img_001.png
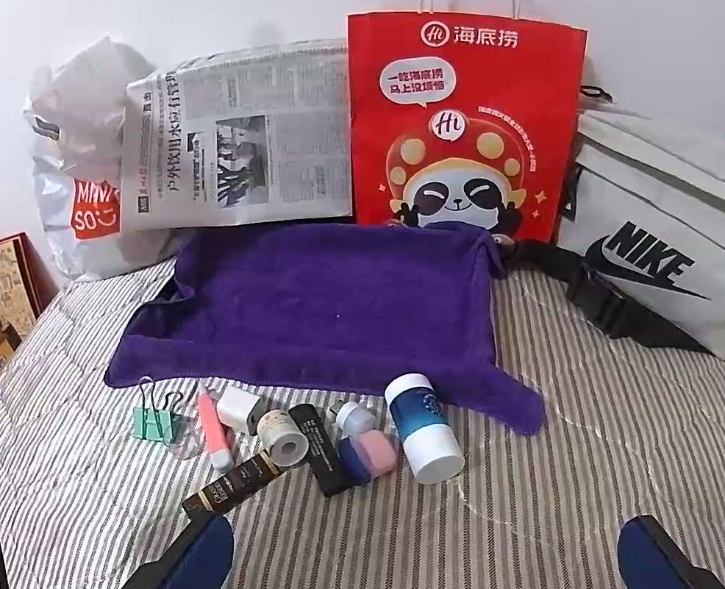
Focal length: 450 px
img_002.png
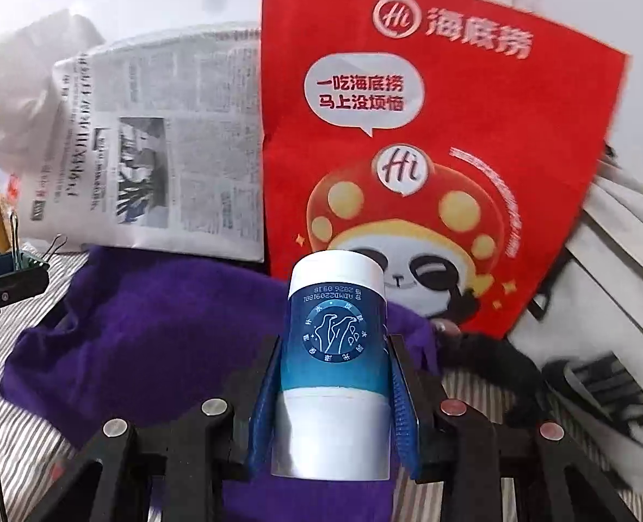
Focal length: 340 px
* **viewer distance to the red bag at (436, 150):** 192 mm
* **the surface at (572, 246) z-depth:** 195 mm
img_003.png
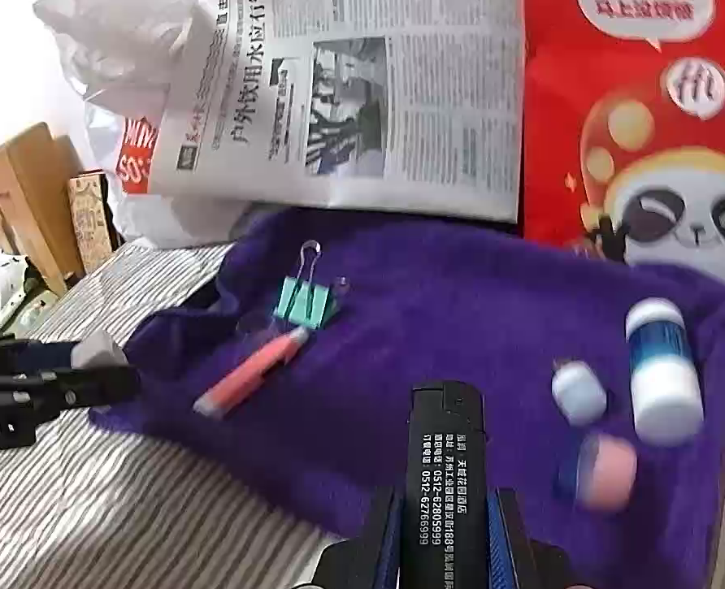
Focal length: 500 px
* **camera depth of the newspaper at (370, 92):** 333 mm
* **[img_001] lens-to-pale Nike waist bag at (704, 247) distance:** 331 mm
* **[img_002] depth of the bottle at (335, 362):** 91 mm
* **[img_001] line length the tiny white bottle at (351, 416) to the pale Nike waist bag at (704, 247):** 351 mm
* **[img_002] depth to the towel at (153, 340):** 271 mm
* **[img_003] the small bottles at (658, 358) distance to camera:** 211 mm
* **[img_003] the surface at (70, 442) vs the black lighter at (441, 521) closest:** the black lighter at (441, 521)
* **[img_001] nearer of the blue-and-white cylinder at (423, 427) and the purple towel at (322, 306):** the blue-and-white cylinder
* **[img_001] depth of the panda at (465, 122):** 433 mm
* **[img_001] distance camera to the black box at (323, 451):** 307 mm
